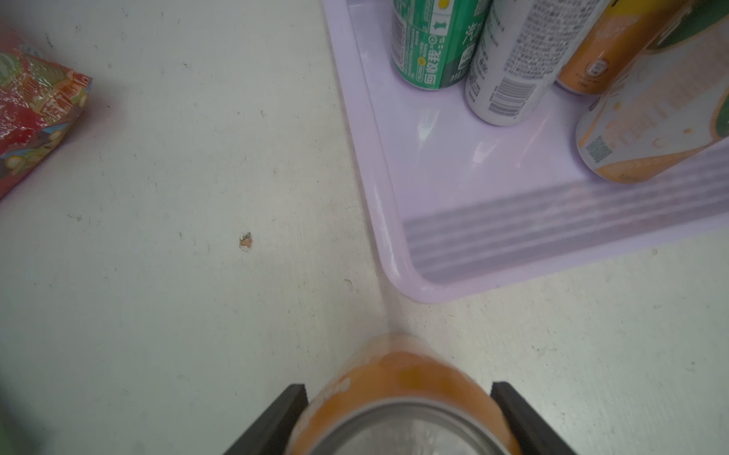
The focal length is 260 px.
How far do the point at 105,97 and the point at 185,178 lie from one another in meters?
0.095

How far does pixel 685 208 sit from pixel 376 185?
24.8 centimetres

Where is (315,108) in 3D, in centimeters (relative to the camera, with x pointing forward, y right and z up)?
(21.5, -3.7, 8.8)

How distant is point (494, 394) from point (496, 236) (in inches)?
4.68

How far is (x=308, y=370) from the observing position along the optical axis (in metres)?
0.162

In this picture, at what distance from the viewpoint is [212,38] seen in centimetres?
24.0

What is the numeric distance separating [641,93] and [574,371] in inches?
6.42

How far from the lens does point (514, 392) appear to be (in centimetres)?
7.9

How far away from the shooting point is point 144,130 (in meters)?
0.218

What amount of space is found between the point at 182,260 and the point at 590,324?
0.281 meters

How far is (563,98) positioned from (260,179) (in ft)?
0.819

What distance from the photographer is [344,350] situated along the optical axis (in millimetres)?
163

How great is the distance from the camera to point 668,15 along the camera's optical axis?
141 millimetres

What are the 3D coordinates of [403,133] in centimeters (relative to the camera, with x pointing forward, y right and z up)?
(20.4, 3.3, 6.8)

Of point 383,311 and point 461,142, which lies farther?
point 461,142

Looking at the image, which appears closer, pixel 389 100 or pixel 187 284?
pixel 187 284

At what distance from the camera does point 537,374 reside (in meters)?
0.151

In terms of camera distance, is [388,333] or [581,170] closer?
[388,333]

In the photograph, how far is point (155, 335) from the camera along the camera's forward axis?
17.5 centimetres

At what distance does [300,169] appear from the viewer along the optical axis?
201 millimetres

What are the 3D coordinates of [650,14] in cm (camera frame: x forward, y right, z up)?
(14.4, 16.8, 11.8)
